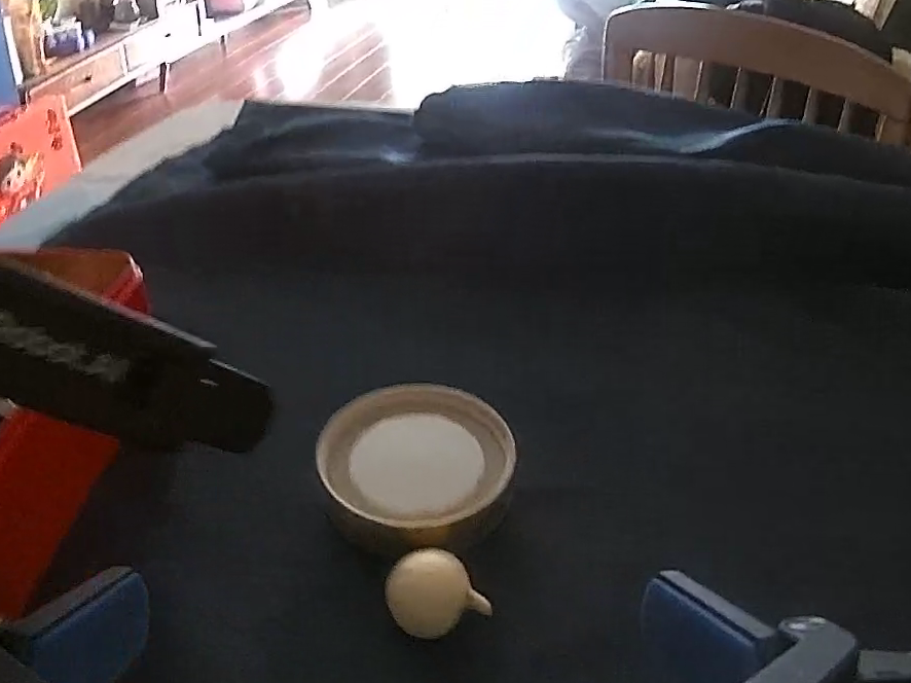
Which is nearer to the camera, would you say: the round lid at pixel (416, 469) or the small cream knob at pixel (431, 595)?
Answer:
the small cream knob
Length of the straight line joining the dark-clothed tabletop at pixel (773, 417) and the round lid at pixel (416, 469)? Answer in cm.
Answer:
17.2 centimetres
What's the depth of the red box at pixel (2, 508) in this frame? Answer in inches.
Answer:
9.8 inches
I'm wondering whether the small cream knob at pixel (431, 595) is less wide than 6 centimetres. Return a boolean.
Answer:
true
